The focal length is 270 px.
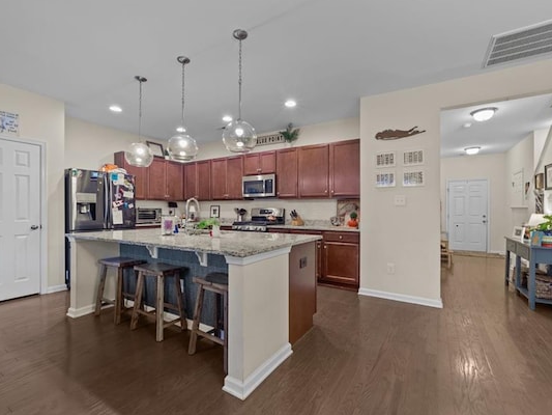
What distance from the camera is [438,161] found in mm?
3192

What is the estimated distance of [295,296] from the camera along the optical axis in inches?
95.2

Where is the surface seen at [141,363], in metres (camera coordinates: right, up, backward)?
(-1.01, -1.18, -2.11)

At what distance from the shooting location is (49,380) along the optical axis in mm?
1942

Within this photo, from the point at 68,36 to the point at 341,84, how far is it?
2768 mm

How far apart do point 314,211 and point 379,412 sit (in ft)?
11.8

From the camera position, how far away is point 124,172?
4642 millimetres

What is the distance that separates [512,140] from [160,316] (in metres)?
7.24

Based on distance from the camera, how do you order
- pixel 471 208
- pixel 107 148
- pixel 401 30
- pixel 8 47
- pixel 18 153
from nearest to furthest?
pixel 401 30 < pixel 8 47 < pixel 18 153 < pixel 107 148 < pixel 471 208

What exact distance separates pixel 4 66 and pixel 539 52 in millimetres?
5531

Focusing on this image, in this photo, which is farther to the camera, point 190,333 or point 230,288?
point 190,333

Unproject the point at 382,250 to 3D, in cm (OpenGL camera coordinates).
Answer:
(142, -57, -354)

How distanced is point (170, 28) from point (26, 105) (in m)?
2.78

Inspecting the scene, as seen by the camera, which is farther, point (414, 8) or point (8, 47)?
point (8, 47)

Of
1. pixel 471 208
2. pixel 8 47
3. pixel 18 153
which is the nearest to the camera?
pixel 8 47

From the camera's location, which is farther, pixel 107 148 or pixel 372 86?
pixel 107 148

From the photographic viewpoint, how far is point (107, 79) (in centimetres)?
329

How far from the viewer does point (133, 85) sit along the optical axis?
344 centimetres

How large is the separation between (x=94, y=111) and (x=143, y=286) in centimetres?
310

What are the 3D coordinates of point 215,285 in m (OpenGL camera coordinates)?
(-0.45, -0.59, -2.07)

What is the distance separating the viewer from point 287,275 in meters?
2.21

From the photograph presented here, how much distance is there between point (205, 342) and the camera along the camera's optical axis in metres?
2.44

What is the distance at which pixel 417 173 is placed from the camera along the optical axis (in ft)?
10.9
